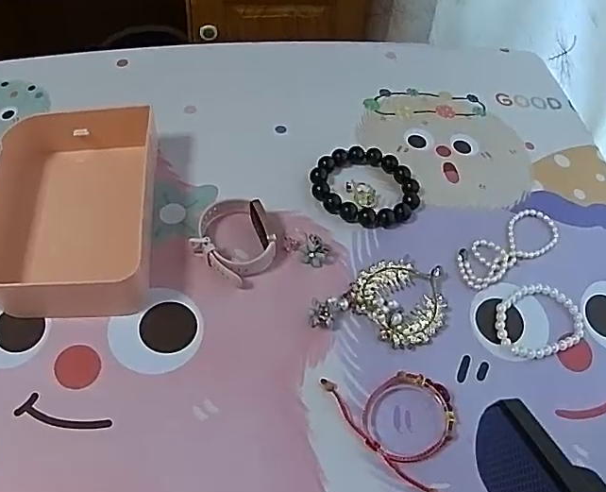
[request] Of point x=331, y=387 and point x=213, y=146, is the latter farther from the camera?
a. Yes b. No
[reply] a
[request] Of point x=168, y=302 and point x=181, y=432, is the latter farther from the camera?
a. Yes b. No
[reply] b
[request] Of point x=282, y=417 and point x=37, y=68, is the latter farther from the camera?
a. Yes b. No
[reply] a
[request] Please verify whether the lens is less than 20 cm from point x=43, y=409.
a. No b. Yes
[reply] a
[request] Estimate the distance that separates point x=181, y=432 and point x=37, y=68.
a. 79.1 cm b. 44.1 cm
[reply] b
